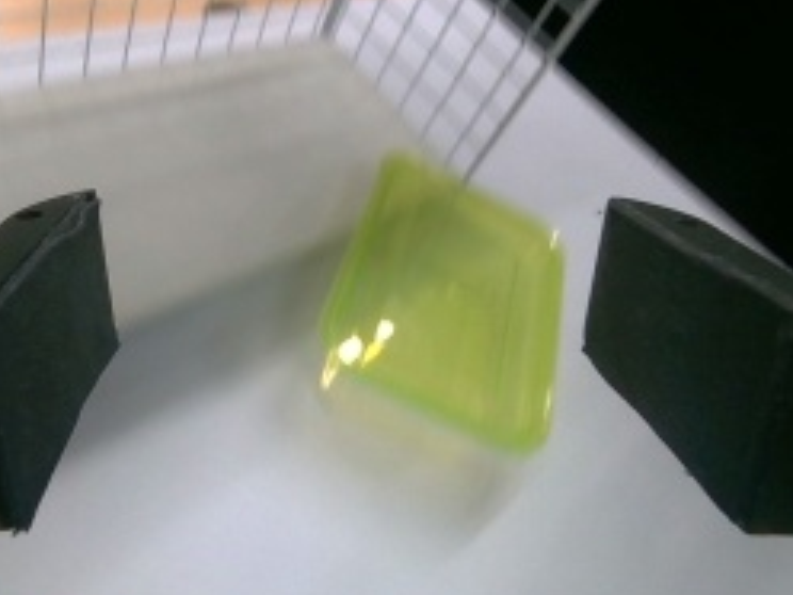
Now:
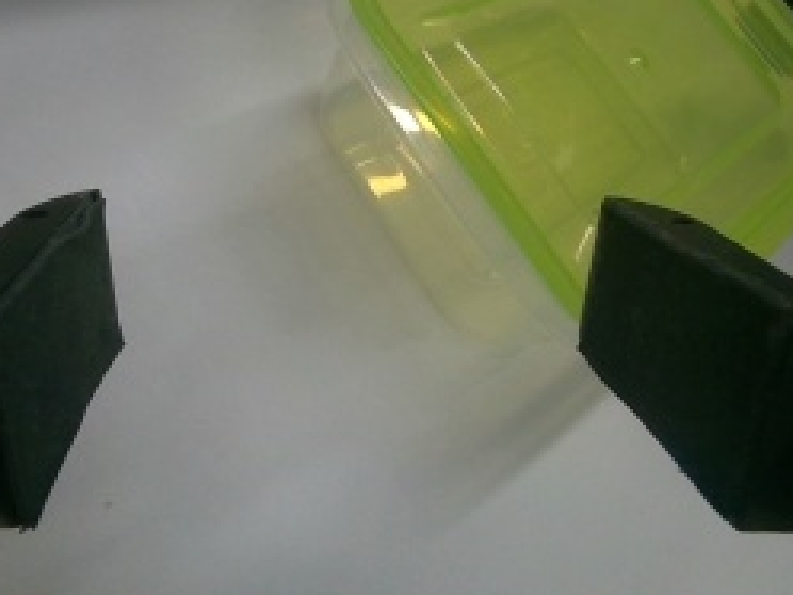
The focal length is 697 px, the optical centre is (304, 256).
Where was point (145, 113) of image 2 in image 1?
[30, 591]
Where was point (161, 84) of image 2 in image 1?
[41, 562]
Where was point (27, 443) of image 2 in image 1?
on the gripper
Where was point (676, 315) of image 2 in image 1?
on the gripper
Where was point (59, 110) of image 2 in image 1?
out of view
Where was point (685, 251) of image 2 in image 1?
on the gripper
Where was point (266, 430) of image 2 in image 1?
out of view
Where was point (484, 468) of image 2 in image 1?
out of view
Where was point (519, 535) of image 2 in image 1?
out of view
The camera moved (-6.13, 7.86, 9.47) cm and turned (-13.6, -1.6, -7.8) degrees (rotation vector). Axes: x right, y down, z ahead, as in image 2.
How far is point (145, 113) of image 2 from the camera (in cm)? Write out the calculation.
In image 1: (30, 591)
Lens distortion: small
Corrected for the turn = (30, 591) rotated by (13.6, 1.6, 7.8) degrees = (43, 369)
Shift in y = 369 - 113 = 256 px
Pixels from centre = 369 - 256 = 113 px
Depth = (focal length * move down - pixels from centre * move ahead) / shift = (697 * 7.86 - 113 * 9.47) / 256 = (5478.42 - 1070.11) / 256 = 4408.31 / 256 = 17.2 cm
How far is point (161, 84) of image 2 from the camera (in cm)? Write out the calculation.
In image 1: (41, 562)
Lens distortion: small
Corrected for the turn = (41, 562) rotated by (13.6, 1.6, 7.8) degrees = (54, 345)
Shift in y = 345 - 84 = 261 px
Pixels from centre = 345 - 256 = 89 px
Depth = (focal length * move down - pixels from centre * move ahead) / shift = (697 * 7.86 - 89 * 9.47) / 261 = (5478.42 - 842.83) / 261 = 4635.59 / 261 = 17.8 cm
